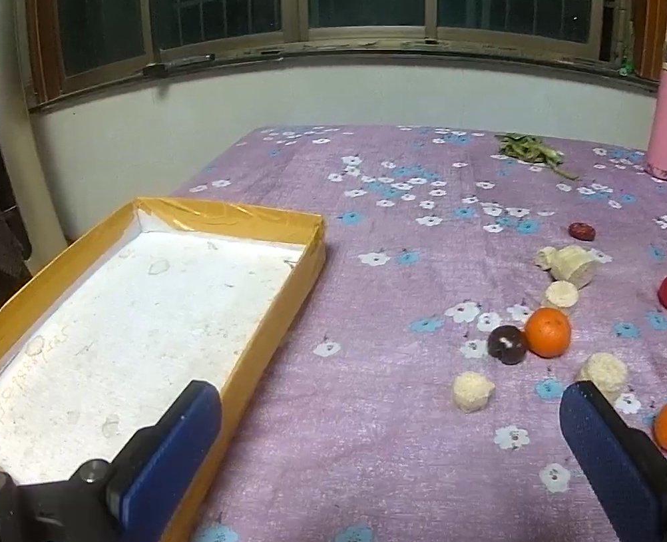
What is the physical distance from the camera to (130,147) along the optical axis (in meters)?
1.524

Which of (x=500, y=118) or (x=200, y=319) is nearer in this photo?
(x=200, y=319)

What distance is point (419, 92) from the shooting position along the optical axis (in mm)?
1229

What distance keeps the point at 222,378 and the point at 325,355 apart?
7.2 cm

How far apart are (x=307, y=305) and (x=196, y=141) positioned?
4.466ft

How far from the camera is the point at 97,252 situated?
36.6cm

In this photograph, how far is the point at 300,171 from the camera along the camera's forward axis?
0.536 meters

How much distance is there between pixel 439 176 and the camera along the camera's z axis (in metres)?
0.521

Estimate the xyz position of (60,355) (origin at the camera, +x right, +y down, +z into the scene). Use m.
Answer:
(-0.224, 0.068, 0.273)

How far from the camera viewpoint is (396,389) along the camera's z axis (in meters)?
0.244

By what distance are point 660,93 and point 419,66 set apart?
0.856 meters

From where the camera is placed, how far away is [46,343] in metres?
0.283

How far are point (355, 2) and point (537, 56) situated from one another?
0.657 m

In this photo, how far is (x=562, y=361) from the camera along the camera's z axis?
24.4cm

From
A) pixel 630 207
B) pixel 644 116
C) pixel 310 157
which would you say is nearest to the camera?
pixel 630 207

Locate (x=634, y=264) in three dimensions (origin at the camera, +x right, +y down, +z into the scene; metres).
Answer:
(0.294, -0.006, 0.325)

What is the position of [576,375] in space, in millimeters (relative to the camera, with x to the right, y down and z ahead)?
(160, 71, 232)

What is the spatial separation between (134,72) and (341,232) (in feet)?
4.970

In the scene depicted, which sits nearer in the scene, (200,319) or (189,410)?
(189,410)

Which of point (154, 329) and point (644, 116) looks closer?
point (154, 329)

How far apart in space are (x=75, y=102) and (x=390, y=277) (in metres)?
1.801

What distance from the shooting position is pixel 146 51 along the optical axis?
137.0cm

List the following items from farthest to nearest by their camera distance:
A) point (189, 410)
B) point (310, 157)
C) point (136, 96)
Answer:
point (136, 96), point (310, 157), point (189, 410)
